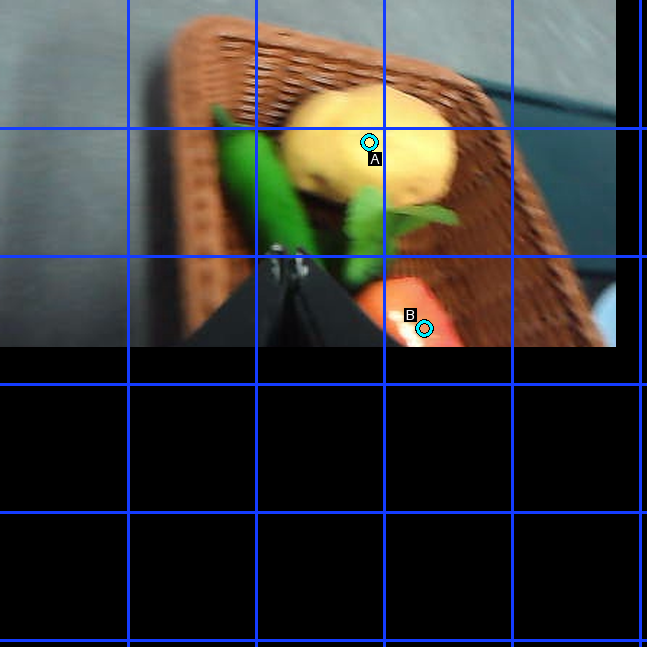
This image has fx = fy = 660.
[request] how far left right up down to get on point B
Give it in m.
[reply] 0.057 m to the right, then 0.103 m down
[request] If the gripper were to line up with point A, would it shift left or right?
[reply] right
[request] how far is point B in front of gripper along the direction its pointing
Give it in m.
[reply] 0.120 m
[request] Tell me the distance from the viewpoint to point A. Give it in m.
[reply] 0.310 m
